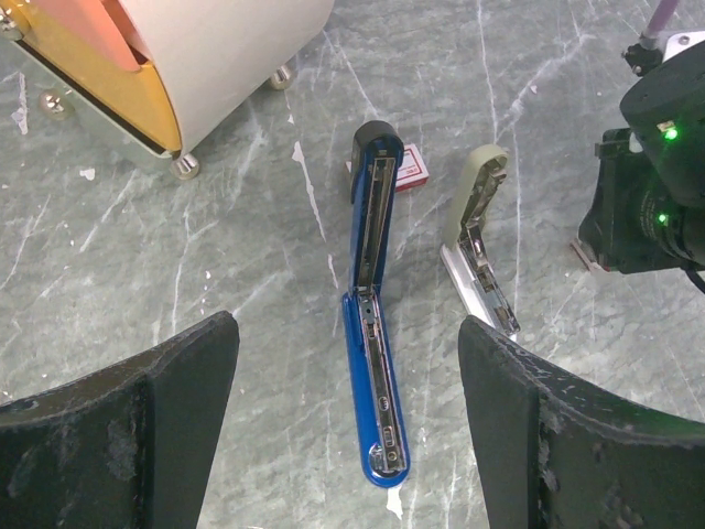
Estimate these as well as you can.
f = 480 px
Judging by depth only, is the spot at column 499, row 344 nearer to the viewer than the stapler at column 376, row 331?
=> yes
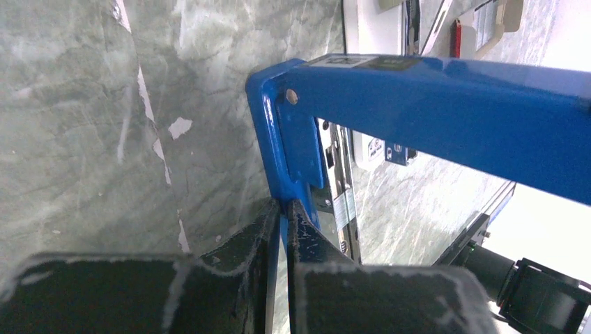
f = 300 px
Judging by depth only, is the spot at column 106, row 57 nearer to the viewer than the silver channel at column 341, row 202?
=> yes
